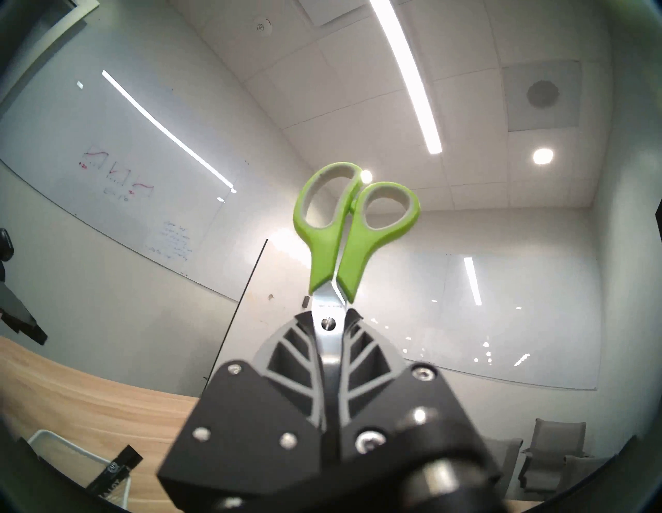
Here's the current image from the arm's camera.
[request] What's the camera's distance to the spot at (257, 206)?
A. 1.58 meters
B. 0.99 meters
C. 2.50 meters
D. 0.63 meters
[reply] C. 2.50 meters
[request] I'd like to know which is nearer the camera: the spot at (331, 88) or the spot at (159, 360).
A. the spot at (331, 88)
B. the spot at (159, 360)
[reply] B. the spot at (159, 360)
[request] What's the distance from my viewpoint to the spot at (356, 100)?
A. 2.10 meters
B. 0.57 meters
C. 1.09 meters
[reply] A. 2.10 meters
